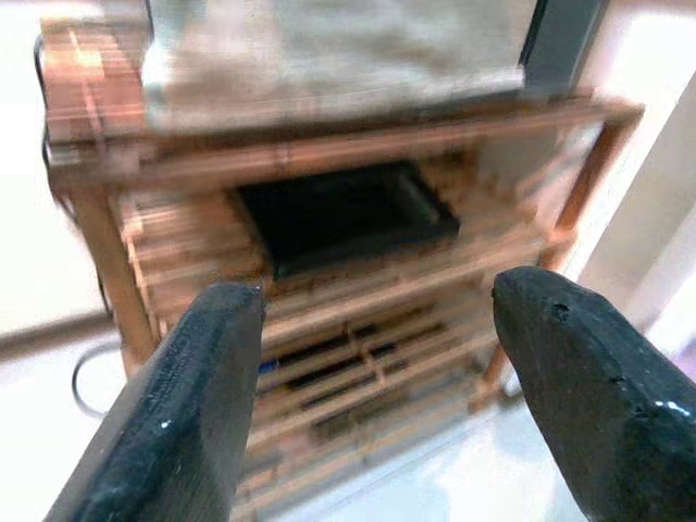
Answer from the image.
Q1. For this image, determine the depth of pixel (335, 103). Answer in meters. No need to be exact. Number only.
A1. 0.33

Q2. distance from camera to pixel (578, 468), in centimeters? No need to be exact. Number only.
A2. 7

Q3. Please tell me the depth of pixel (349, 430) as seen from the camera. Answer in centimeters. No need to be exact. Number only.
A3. 76

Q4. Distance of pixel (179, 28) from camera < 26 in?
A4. yes

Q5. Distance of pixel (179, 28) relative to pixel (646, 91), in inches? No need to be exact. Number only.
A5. 21

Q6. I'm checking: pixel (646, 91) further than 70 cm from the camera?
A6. no

